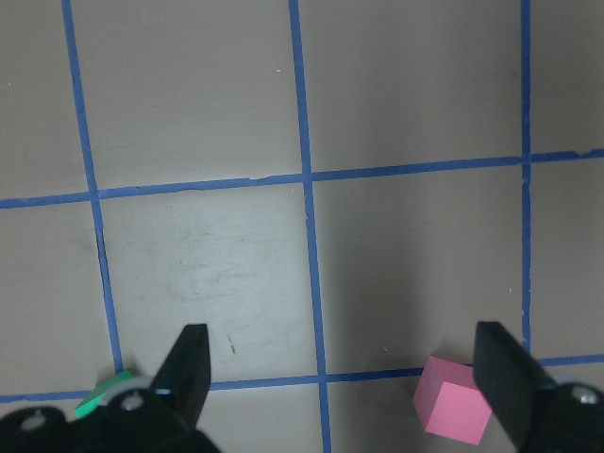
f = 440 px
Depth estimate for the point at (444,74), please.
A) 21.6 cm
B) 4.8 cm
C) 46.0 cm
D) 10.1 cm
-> C
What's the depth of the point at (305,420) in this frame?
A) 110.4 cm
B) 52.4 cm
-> B
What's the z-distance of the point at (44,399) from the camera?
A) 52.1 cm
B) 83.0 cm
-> A
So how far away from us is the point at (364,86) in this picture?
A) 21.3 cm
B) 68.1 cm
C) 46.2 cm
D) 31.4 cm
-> C
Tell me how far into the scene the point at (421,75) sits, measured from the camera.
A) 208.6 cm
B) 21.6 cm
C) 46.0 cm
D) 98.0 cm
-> C
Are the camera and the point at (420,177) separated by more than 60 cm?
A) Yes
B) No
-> B
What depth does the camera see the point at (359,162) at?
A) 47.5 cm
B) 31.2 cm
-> A
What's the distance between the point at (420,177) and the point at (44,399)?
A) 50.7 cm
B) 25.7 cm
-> A
